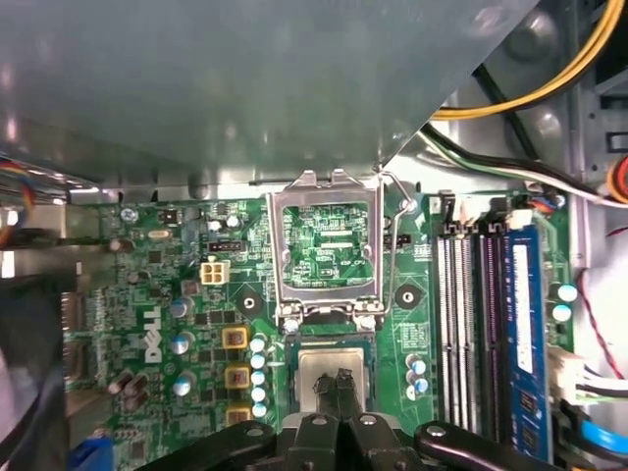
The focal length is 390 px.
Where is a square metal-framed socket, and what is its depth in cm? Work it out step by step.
Location: (360, 299)
Edge pixels: (324, 181), (332, 310)
Span in pixels = sqrt((332 - 324)^2 + (310 - 181)^2) = 129 px
Actual span ≈ 5.9 cm
Depth = focal length * actual span / span in pixels = 390 * 5.9 / 129 = 17.8 cm
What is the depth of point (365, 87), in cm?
8.2
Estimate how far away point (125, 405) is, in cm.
18.2
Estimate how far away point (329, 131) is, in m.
0.112
